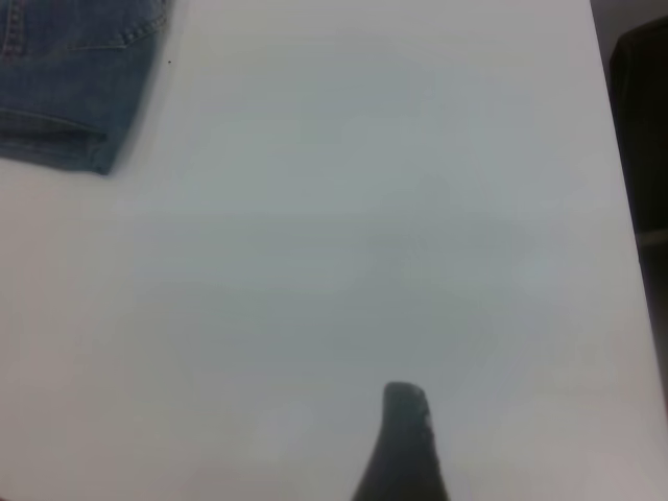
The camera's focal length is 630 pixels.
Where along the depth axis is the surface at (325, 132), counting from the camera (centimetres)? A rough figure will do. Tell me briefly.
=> The depth of the surface at (325, 132) is 52 cm.
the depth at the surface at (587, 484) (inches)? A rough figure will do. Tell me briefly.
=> The surface at (587, 484) sits 15 in from the camera.
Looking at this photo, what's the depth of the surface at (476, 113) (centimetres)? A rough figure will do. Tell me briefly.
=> From the viewpoint of this photo, the surface at (476, 113) is 52 cm away.
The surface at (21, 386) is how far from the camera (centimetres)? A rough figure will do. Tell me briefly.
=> The z-distance from the camera to the surface at (21, 386) is 43 cm.
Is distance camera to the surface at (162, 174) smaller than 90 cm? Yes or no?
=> Yes.
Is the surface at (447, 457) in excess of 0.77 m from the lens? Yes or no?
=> No.
